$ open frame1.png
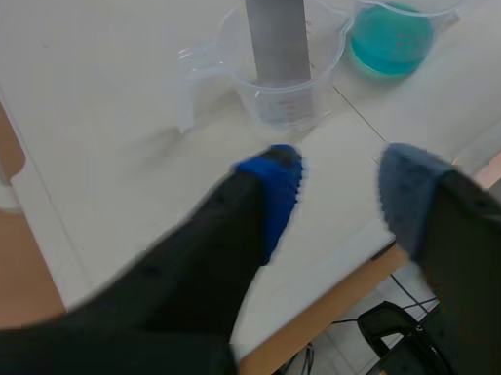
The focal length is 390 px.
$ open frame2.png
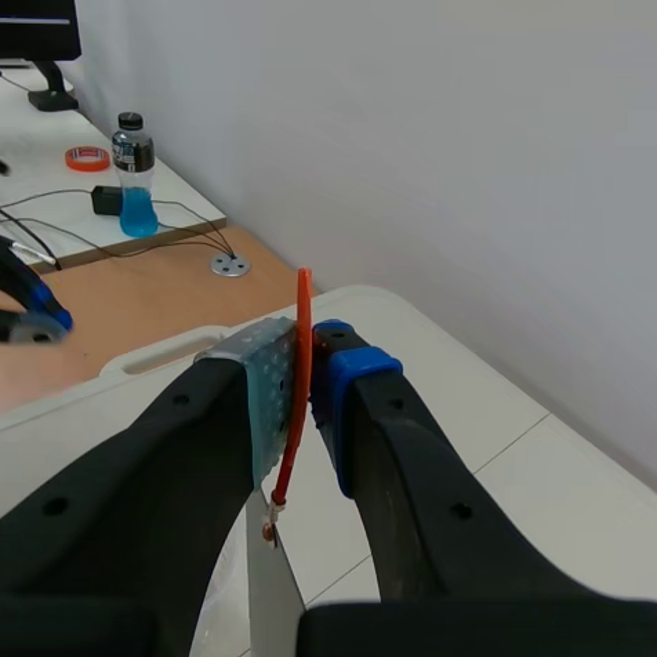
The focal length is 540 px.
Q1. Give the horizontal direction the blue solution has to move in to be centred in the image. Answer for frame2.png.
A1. right

